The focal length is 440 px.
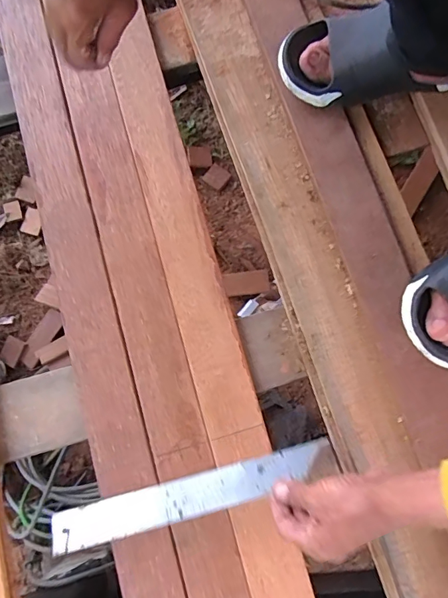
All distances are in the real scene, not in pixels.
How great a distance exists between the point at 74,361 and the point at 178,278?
15.8cm

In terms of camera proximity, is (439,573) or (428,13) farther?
(439,573)

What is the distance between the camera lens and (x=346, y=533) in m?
0.380

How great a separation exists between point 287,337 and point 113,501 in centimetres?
26.2

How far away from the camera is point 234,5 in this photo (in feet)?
1.848

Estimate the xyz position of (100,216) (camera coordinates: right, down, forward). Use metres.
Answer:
(-0.155, -0.103, 0.547)

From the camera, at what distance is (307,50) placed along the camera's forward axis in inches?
19.81

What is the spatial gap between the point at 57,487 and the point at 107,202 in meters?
0.948

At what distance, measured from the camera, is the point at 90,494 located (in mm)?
1185

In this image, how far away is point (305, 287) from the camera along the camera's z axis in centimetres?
50.7

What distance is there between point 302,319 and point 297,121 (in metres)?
0.232

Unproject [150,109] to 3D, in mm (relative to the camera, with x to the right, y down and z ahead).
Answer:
(-96, -246, 567)

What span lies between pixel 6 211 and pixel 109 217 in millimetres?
1024

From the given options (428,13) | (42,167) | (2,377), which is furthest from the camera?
(2,377)

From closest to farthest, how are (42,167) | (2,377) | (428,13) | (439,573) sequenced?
1. (428,13)
2. (439,573)
3. (42,167)
4. (2,377)

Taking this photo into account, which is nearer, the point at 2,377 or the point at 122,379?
the point at 122,379

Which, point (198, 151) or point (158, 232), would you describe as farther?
point (198, 151)

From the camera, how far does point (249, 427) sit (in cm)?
50.4

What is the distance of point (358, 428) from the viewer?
1.581 ft

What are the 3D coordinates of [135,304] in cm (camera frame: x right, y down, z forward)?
(-10.5, 0.7, 52.3)

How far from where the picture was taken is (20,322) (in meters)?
1.322

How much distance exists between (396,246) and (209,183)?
936 mm

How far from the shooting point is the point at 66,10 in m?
0.356
